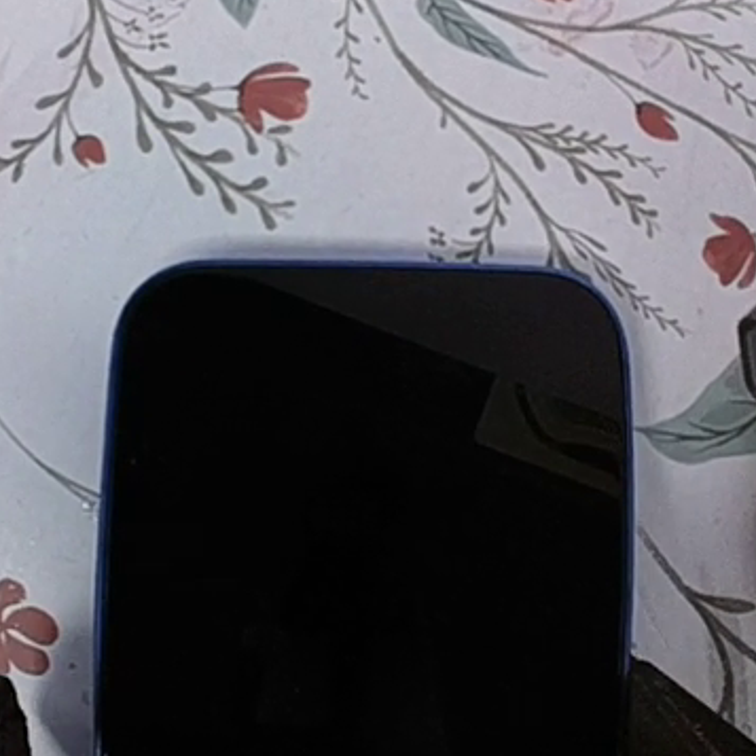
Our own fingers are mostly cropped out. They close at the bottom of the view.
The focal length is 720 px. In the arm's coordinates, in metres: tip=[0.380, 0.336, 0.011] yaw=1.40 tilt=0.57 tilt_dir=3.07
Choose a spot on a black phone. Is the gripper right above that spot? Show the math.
Black phone: at (363, 549)
Where the gripper would land: (317, 718)
Error right in the image ~ 0.007 m
Error up in the image ~ 0.026 m
Image right, in the arm's axes = (cos(yaw), sin(yaw)) = (cos(1.40), sin(1.40)) = (0.170, 0.985)
Image up, in the arm's axes = (-sin(yaw), cos(yaw)) = (-0.985, 0.170)
Move = error right * image right + error up * image up = 0.007 * (0.170, 0.985) + 0.026 * (-0.985, 0.170) = (-0.024, 0.011) m
Goal = tip + move = (0.380, 0.336) + (-0.024, 0.011) = (0.356, 0.347) m
Distance to move = sqrt((-0.024)**2 + 0.011**2) = 0.026 m
Lined up (within 0.02 m)? 0.026 >= 0.02, so no
